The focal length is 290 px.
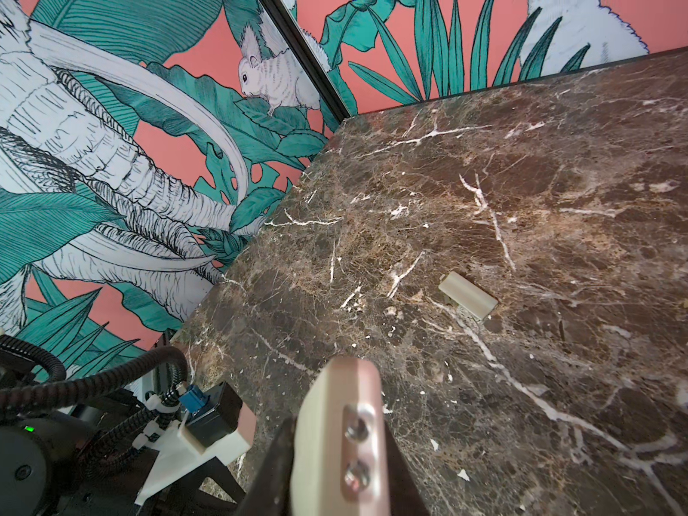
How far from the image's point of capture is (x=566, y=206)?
30.0cm

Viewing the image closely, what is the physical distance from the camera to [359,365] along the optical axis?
0.07m

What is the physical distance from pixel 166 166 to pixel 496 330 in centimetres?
70.6

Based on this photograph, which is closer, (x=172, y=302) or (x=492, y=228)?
(x=492, y=228)

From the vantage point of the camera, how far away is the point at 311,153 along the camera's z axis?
840 millimetres

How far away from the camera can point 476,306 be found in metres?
0.29

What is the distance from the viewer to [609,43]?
392 mm

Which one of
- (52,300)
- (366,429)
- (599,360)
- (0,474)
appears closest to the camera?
(366,429)

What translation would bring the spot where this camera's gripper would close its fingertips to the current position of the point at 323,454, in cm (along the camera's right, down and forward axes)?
(0.2, -1.5, -3.3)

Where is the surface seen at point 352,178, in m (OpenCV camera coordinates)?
(0.015, -0.149, 0.592)

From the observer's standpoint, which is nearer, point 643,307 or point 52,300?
point 643,307

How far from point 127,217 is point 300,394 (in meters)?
0.56

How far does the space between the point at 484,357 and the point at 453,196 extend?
0.688 feet

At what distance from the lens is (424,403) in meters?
0.27

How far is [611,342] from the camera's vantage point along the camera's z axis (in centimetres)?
22.0

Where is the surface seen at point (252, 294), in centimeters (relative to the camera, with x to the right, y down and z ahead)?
(-18.4, 6.9, 56.5)

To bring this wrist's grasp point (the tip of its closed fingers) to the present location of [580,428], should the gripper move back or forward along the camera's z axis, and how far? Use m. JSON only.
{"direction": "forward", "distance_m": 0.110}

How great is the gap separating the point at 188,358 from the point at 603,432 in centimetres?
62.4

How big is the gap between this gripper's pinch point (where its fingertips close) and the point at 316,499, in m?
0.04

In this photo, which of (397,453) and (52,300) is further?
(52,300)

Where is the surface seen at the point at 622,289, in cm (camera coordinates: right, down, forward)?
(21.5, 2.3, 23.5)

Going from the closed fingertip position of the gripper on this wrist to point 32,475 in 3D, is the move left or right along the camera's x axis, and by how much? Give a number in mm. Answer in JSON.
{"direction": "left", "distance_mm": 164}

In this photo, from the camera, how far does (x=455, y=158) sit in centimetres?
44.1

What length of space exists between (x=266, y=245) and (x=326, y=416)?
0.62 meters

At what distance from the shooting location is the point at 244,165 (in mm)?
738

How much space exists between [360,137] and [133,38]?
49.0cm

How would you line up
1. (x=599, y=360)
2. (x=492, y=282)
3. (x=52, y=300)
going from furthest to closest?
1. (x=52, y=300)
2. (x=492, y=282)
3. (x=599, y=360)
